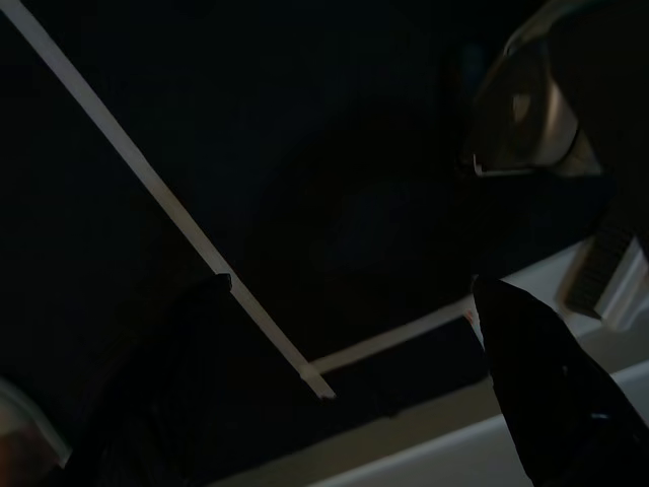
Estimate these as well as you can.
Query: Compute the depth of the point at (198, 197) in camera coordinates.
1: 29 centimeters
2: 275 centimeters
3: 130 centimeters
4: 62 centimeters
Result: 4: 62 centimeters
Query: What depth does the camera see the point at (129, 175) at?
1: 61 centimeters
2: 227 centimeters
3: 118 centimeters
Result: 1: 61 centimeters
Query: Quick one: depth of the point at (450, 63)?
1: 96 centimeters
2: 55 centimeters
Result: 2: 55 centimeters
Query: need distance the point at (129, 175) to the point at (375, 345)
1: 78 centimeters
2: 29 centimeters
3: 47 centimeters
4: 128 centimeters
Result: 3: 47 centimeters
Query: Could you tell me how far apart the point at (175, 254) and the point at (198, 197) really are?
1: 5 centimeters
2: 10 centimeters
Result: 2: 10 centimeters
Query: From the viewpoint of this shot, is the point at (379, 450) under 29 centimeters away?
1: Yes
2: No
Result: 2: No
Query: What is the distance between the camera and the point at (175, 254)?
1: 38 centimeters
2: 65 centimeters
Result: 2: 65 centimeters
